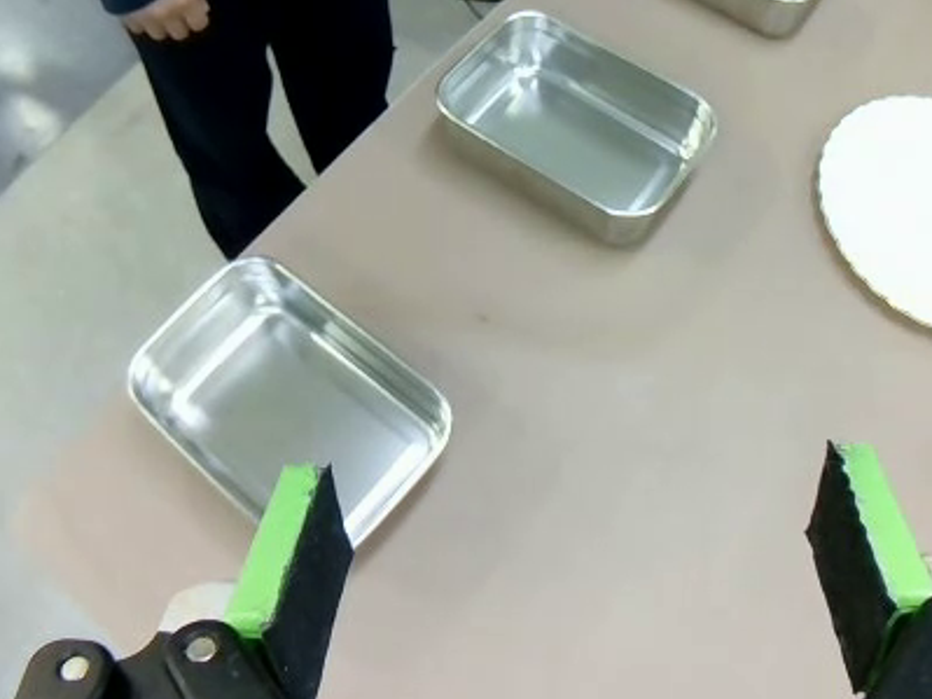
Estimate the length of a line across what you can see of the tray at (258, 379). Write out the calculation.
Physical size ≈ 12.8 cm
Edge pixels: (216, 485), (356, 328)
Size in pixels = √((356 − 216)² + (485 − 328)²) = 210 px
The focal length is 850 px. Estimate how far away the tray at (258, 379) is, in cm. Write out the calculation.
Distance from the camera = focal length × physical size ÷ size in pixels = 850 × 12.8 ÷ 210 = 51.8 cm
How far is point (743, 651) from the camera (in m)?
0.465
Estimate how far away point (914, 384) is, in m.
0.552
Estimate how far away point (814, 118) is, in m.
0.667
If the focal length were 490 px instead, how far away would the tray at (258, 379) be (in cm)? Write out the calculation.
Distance from the camera = focal length × physical size ÷ size in pixels = 490 × 12.8 ÷ 210 = 29.9 cm
